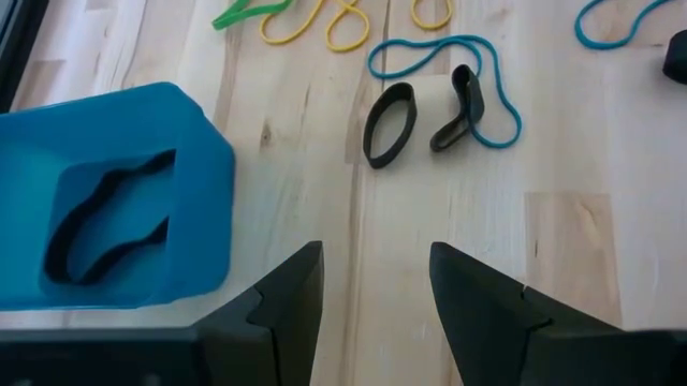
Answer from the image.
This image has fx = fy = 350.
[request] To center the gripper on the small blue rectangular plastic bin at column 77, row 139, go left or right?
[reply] I'm going with left.
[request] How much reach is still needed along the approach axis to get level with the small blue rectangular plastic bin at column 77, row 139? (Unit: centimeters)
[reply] I'd say 15.7 centimeters.
